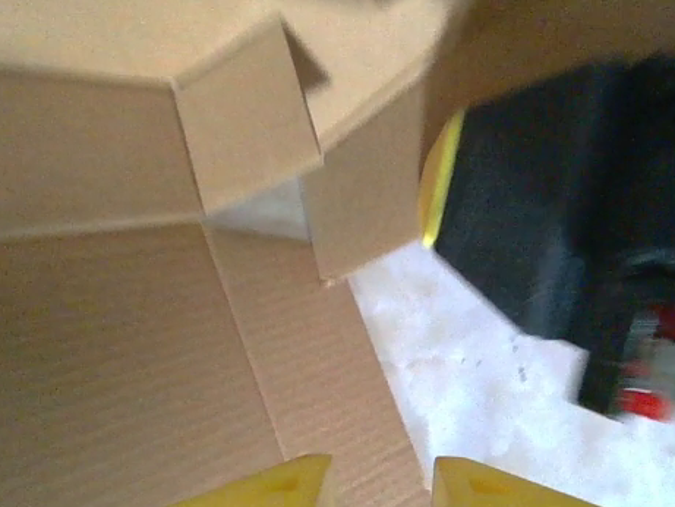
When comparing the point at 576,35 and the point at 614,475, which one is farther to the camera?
the point at 614,475

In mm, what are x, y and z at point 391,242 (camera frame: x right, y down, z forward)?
(18, -3, 187)

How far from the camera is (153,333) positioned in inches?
7.04

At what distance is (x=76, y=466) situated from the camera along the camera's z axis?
0.514 ft

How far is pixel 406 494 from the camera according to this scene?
200mm

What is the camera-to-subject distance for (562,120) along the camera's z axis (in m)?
0.112

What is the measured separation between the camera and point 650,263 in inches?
3.43

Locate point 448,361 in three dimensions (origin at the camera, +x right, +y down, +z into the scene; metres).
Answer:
(0.045, 0.044, 0.229)

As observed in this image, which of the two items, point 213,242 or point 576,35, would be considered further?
point 213,242

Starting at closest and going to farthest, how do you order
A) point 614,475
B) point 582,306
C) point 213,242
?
1. point 582,306
2. point 213,242
3. point 614,475

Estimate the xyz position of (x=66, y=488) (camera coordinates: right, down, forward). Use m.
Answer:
(-0.071, 0.062, 0.154)

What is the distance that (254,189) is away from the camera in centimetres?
19.6

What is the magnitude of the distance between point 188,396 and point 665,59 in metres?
0.152

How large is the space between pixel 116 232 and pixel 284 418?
0.260 ft

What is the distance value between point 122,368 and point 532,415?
0.167 metres

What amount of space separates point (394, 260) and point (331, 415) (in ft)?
0.227

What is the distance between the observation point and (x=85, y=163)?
0.187 meters

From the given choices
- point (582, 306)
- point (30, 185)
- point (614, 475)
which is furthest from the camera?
point (614, 475)

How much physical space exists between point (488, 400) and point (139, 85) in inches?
7.01

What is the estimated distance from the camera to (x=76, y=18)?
169 millimetres

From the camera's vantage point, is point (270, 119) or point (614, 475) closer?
point (270, 119)

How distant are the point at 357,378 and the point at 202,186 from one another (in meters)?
0.087

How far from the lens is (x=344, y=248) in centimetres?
20.7
